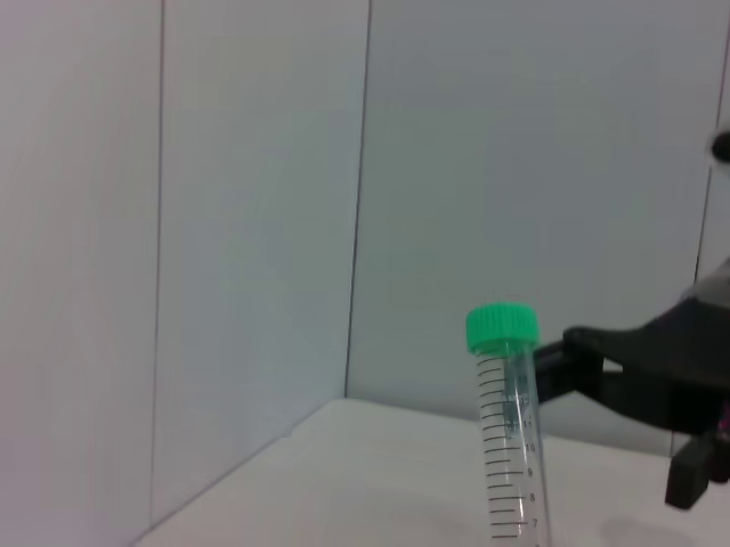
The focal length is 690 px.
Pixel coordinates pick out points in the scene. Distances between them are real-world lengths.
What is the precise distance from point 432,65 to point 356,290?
280mm

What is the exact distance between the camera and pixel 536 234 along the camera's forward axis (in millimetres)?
783

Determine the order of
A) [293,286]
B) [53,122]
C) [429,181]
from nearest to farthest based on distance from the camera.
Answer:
[53,122] → [293,286] → [429,181]

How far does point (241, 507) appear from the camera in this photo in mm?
589

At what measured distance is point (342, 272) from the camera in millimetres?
832

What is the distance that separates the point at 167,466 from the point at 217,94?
0.968 feet

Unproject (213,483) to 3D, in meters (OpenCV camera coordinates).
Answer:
(-0.128, 0.185, 0.623)

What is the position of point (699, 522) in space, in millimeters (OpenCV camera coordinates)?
(306, 220, 628)

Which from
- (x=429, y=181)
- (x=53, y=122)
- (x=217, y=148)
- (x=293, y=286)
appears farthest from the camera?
(x=429, y=181)

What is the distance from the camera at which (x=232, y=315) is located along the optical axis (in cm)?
60.8

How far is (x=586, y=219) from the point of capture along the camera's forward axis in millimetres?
763

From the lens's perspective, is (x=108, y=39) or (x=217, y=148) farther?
(x=217, y=148)

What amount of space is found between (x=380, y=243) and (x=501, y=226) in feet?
0.480

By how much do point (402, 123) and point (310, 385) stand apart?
322 millimetres

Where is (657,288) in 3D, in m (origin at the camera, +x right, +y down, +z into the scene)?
(0.322, 0.013, 0.752)

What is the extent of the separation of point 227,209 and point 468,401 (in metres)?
0.413

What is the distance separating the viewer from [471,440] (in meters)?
0.776

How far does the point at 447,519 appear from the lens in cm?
59.6

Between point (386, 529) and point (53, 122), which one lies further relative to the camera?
point (386, 529)

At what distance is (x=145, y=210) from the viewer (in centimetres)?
48.2

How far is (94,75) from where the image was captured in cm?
42.1

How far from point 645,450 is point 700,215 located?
26.9 centimetres

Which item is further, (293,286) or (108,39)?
(293,286)
